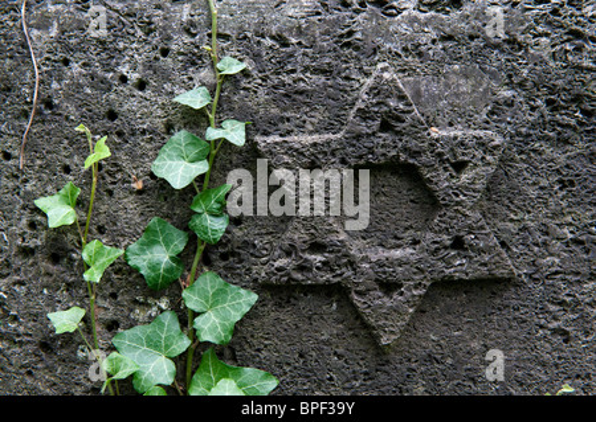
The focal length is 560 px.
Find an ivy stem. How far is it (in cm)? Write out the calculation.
Pixel: (85, 242)
Endpoints: (90, 144), (96, 348)
Apparent size = √((96 − 90)² + (348 − 144)²) = 204 px
Physical size ≈ 13.1 cm
Depth = focal length × physical size / apparent size = 560 × 13.1 / 204 = 36.0 cm
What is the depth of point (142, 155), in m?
0.363
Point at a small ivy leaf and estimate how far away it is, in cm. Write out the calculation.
Pixel: (228, 372)
Endpoints: (195, 373), (277, 382)
Apparent size = √((277 − 195)² + (382 − 373)²) = 82 px
Physical size ≈ 5.1 cm
Depth = focal length × physical size / apparent size = 560 × 5.1 / 82 = 34.8 cm
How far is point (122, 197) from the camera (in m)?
0.363
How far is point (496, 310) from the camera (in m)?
0.362
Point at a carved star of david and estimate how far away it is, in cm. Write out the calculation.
Pixel: (380, 265)
Endpoints: (375, 336), (399, 80)
Apparent size = √((399 − 375)² + (336 − 80)²) = 257 px
Physical size ≈ 16.2 cm
Depth = focal length × physical size / apparent size = 560 × 16.2 / 257 = 35.3 cm
